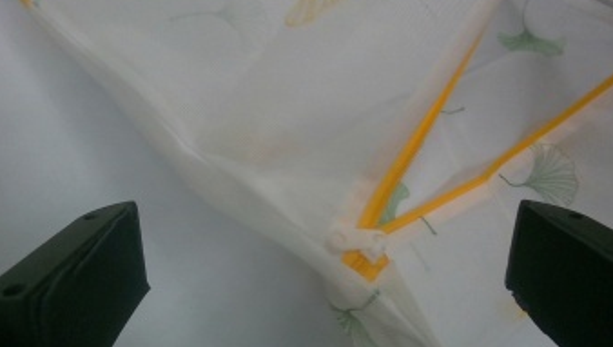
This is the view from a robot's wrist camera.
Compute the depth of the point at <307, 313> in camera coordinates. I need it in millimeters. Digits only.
196

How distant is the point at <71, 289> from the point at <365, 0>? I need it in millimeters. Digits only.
276

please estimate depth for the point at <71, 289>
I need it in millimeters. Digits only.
61

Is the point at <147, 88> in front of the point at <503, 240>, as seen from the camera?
Yes.

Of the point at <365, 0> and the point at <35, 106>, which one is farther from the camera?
point at <365, 0>

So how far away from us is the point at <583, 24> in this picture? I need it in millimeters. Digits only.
367

